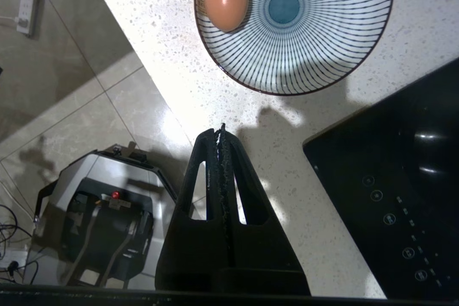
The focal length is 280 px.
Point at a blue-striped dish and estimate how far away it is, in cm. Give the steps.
Location: (303, 39)
Endpoints: (205, 46), (374, 46)
Span in the image = 374 - 205 = 169 px
Actual span: about 16.0 cm
Distance from the camera = focal length * actual span / span in the image = 280 * 16.0 / 169 = 26.5 cm
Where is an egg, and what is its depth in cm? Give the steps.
Location: (222, 12)
Endpoints: (207, 15), (245, 15)
Span in the image = 245 - 207 = 38 px
Actual span: about 3.5 cm
Distance from the camera = focal length * actual span / span in the image = 280 * 3.5 / 38 = 25.8 cm
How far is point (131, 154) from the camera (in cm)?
114.4
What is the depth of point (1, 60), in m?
1.185
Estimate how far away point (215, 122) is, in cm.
29.4
